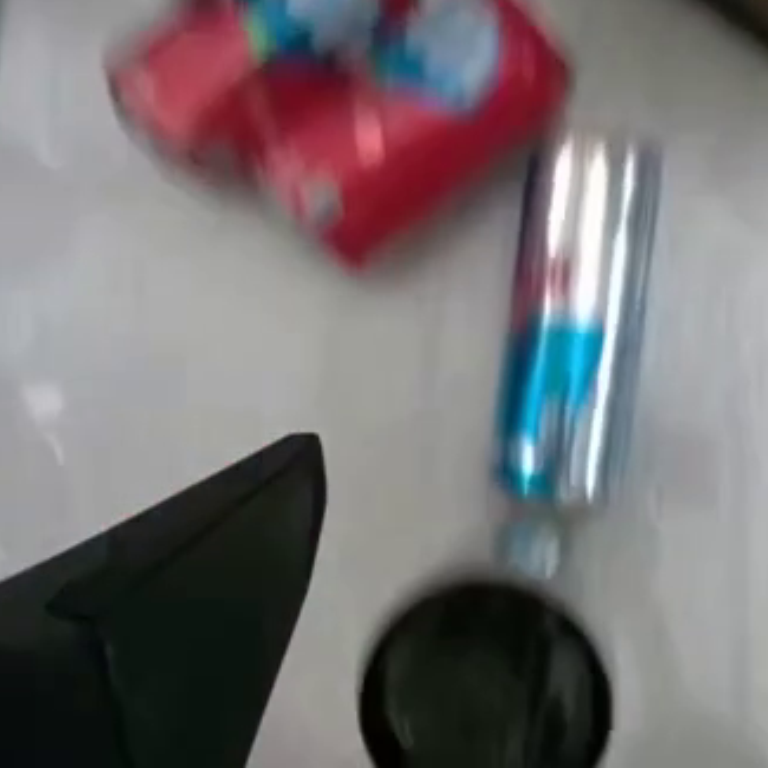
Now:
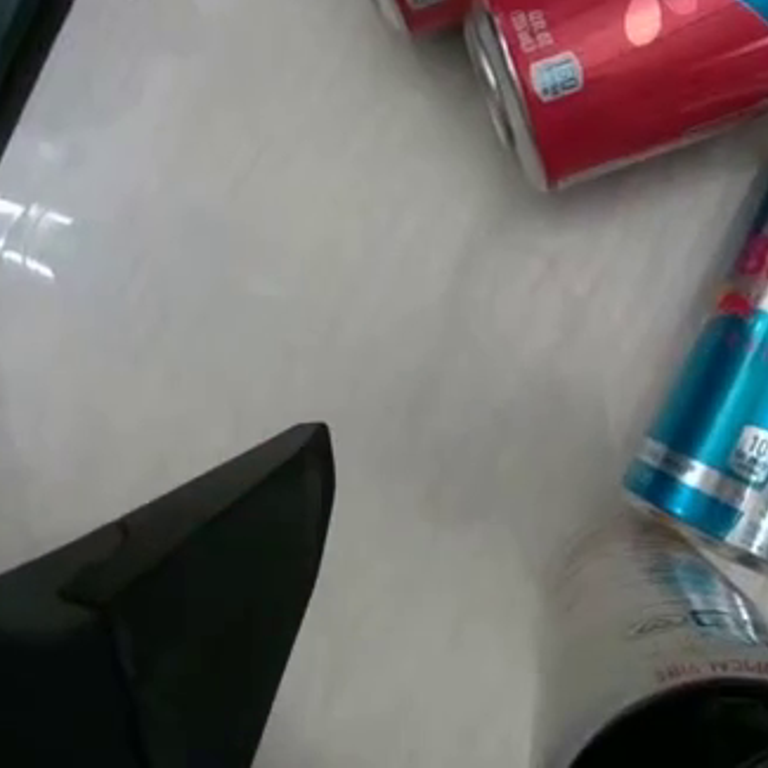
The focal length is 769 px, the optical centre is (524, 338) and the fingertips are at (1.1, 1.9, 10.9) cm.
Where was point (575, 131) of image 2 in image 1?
[356, 231]
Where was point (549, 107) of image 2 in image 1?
[327, 224]
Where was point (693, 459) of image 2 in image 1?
[522, 443]
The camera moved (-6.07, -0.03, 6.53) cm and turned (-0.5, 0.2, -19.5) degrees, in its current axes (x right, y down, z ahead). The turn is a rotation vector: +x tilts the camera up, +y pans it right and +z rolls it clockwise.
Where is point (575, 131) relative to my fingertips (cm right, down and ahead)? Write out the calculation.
Same point in image 1: (356, 231)
Lens distortion: small
Corrected for the turn = (356, 231) rotated by (0.5, -0.2, 19.5) degrees = (400, 174)
Disparity in x = 400 - 575 = -175 px
Pixels from centre = 400 - 524 = -124 px
Depth = (focal length * move right - pixels from centre * move ahead) / disparity = (769 * (-6.07) - (-124) * 6.53) / (-175) = (-4667.83 - (-809.72)) / (-175) = -3858.11 / (-175) = 22.0 cm
Right of the camera = (x - centre x) * depth / focal length = (575 - 524) * 22.0 / 769 = 1.5 cm
Down from the camera = (y - centre y) * depth / focal length = (131 - 338) * 22.0 / 769 = -5.9 cm
From the fingertips = (right, down, depth) - fingertips = (1.5, -5.9, 22.0) - (1.1, 1.9, 10.9) = (0.4, -7.8, 11.1) cm
Between the fingers? no
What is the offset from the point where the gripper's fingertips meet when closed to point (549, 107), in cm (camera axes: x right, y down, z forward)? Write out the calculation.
Same point in image 1: (327, 224)
Lens distortion: small
Corrected for the turn = (327, 224) rotated by (0.5, -0.2, 19.5) degrees = (374, 157)
Disparity in x = 374 - 549 = -175 px
Pixels from centre = 374 - 524 = -150 px
Depth = (focal length * move right - pixels from centre * move ahead) / disparity = (769 * (-6.07) - (-150) * 6.53) / (-175) = (-4667.83 - (-979.5)) / (-175) = -3688.33 / (-175) = 21.1 cm
Right of the camera = (x - centre x) * depth / focal length = (549 - 524) * 21.1 / 769 = 0.7 cm
Down from the camera = (y - centre y) * depth / focal length = (107 - 338) * 21.1 / 769 = -6.3 cm
From the fingertips = (right, down, depth) - fingertips = (0.7, -6.3, 21.1) - (1.1, 1.9, 10.9) = (-0.4, -8.2, 10.2) cm
Between the fingers? no
